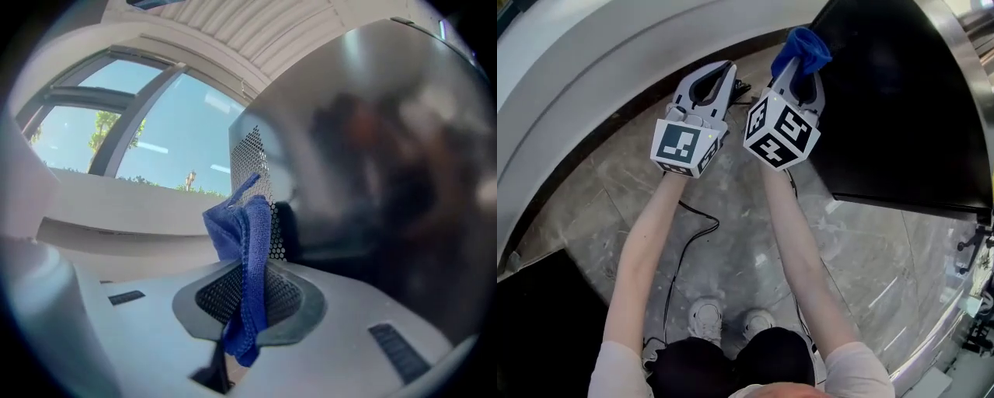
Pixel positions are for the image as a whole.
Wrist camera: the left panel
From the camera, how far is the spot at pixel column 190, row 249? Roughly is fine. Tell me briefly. Estimated at 9 inches.
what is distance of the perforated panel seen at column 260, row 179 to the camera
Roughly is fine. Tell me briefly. The depth is 5 inches.
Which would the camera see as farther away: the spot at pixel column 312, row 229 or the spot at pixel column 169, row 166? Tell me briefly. It would be the spot at pixel column 169, row 166.
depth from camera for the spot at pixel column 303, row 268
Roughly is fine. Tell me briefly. That's 3 inches.
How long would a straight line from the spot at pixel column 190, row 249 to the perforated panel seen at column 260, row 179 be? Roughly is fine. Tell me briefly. Around 8 inches, point to point.
